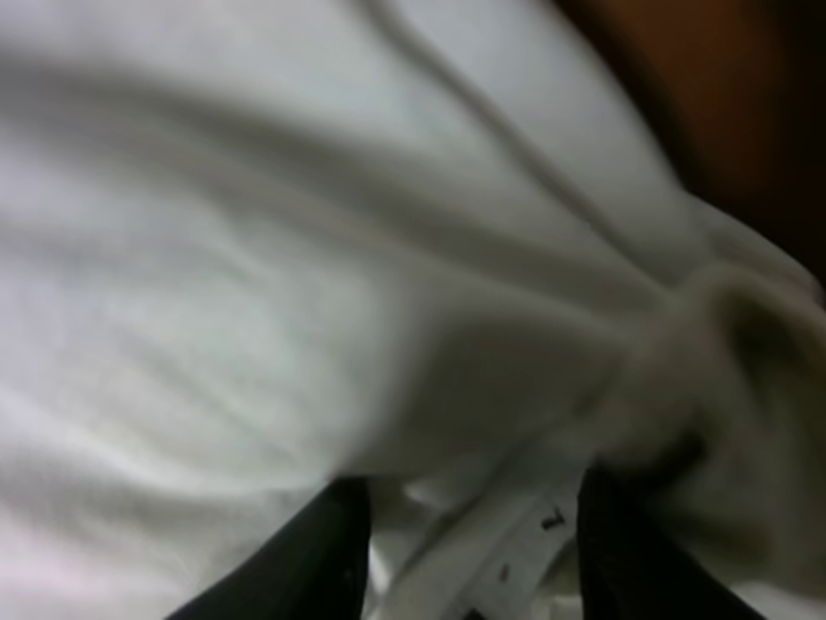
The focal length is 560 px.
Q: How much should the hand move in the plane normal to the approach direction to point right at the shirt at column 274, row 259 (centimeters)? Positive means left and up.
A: +3.7, +3.6
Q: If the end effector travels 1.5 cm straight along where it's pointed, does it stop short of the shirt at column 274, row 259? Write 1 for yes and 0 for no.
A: 1
